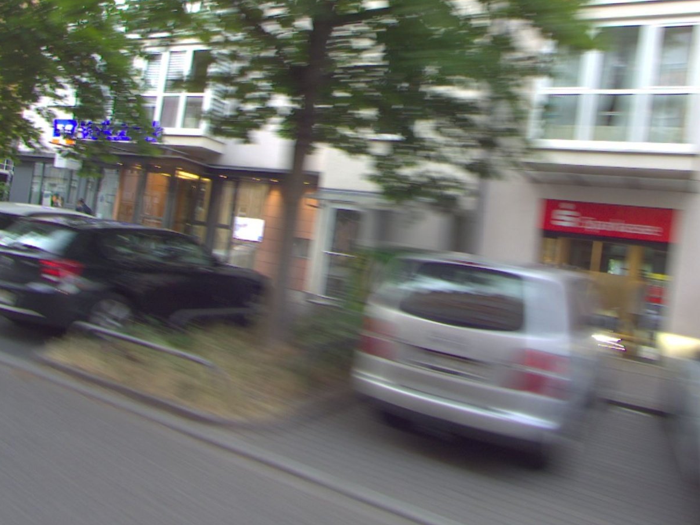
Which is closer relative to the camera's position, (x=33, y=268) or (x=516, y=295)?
(x=516, y=295)

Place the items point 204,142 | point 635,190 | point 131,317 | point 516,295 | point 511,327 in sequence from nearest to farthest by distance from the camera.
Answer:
point 516,295 → point 511,327 → point 131,317 → point 635,190 → point 204,142

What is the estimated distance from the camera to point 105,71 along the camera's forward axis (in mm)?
10590

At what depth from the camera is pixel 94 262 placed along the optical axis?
6.74 metres

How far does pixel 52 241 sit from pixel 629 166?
31.0 ft

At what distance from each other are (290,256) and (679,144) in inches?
299

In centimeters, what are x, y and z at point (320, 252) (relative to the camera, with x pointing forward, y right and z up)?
(1376, -67, 23)

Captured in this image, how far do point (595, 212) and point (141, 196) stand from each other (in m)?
12.5

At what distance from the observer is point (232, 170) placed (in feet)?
50.5

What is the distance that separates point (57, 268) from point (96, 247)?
516 millimetres

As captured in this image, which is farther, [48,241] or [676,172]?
[676,172]

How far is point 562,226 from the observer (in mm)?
11642

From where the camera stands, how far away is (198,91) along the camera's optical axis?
8488 mm

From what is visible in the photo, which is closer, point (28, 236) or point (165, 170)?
point (28, 236)

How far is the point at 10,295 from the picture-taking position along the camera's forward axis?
258 inches

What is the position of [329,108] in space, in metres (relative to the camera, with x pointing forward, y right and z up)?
(9.49, -0.33, 2.47)

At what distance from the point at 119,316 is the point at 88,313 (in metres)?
0.41

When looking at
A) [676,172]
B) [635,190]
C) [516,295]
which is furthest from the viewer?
[635,190]

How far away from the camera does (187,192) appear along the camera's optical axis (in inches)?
778

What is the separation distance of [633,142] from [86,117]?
9991 mm

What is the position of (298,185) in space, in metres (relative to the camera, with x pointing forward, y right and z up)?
(6.95, -0.61, 0.90)

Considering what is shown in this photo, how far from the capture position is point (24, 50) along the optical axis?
9.07 meters

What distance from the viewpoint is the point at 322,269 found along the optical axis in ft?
45.1
